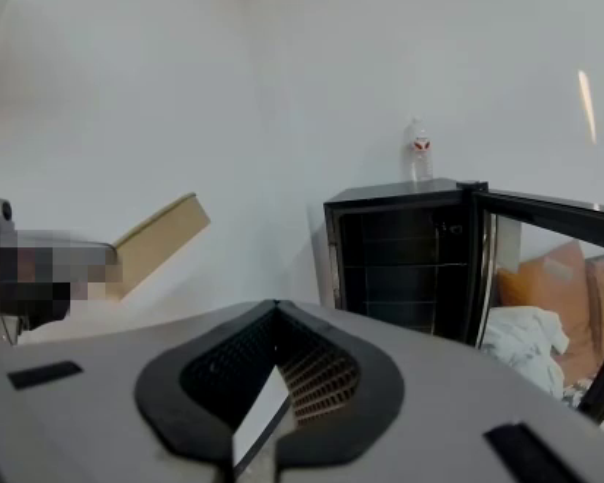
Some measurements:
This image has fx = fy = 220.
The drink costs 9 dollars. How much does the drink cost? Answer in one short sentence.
The drink costs 9 dollars.

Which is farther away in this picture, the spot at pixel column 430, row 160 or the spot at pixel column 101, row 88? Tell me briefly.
The spot at pixel column 430, row 160, it's more distant.

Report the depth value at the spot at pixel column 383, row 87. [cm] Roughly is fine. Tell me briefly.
Depth: 68 cm.

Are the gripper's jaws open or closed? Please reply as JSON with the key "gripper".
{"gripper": "closed"}

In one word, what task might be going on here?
Stocking

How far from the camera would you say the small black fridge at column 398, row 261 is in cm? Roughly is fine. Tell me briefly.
Roughly 81 cm.

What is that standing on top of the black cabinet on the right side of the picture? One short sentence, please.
It is a clear plastic bottle with a red and white label.

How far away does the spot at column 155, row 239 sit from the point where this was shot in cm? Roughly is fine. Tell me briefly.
The spot at column 155, row 239 sits about 21 cm away.

